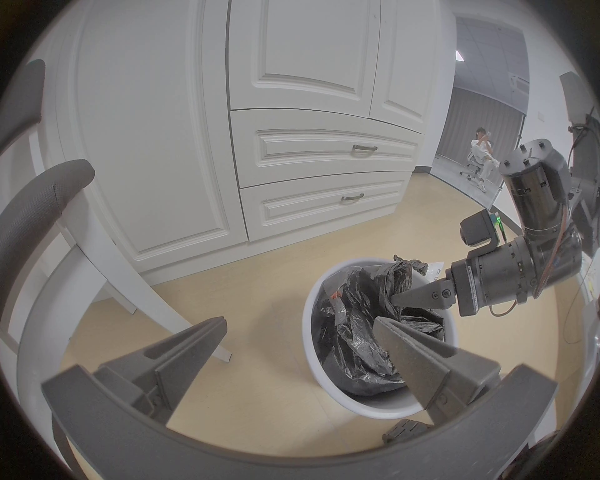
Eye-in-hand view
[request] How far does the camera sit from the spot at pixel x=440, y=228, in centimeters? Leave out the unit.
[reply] 76.8
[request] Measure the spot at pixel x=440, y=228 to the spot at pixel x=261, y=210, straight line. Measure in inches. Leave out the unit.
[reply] 39.1
